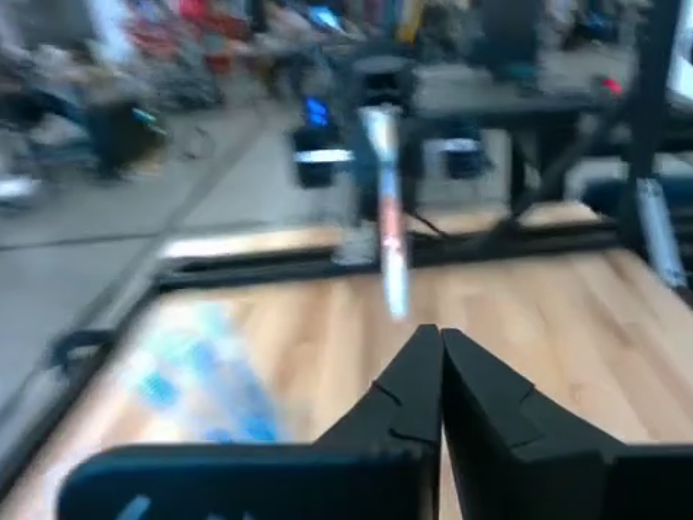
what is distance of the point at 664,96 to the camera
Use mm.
552 millimetres

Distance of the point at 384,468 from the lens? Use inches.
1.4 inches

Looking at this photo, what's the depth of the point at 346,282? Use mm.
752 millimetres

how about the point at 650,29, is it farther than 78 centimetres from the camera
No

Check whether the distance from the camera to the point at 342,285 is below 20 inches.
No

